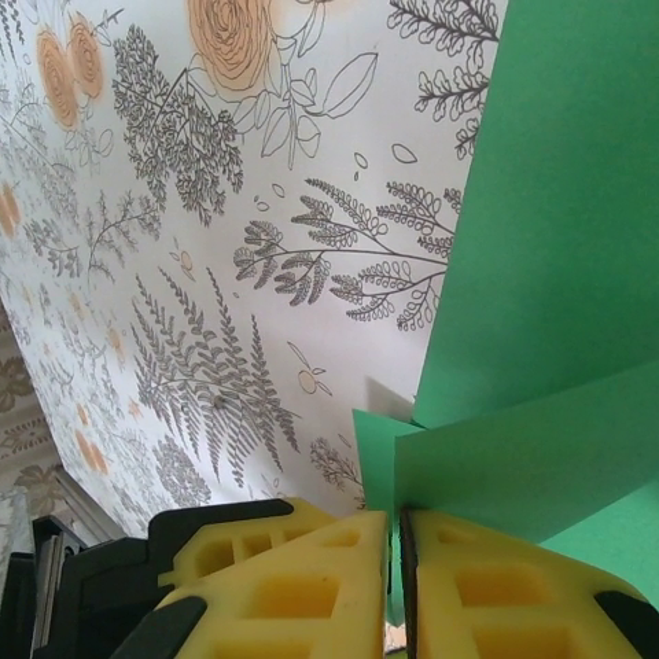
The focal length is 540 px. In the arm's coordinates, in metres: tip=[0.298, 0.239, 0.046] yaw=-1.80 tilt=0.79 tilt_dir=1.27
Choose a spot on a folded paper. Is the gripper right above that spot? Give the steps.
Folded paper: at (636, 247)
Spot straight below the gripper: (512, 447)
Gap right in the image ≈ 0.020 m
Gap up in the image ≈ 0.048 m
Image right, in the arm's axes = (cos(yaw), sin(yaw)) = (cos(-1.80), sin(-1.80)) = (-0.227, -0.974)
Image up, in the arm's axes = (-sin(yaw), cos(yaw)) = (0.974, -0.227)
Move = gap right * image right + gap up * image up = 0.020 * (-0.227, -0.974) + 0.048 * (0.974, -0.227) = (0.042, -0.030) m
Target = tip + move = (0.298, 0.239) + (0.042, -0.030) = (0.340, 0.209) m
Length of the move = sqrt(0.042^2 + (-0.030)^2) = 0.052 m
Lined up (within 0.02 m)? 0.052 >= 0.02, so no
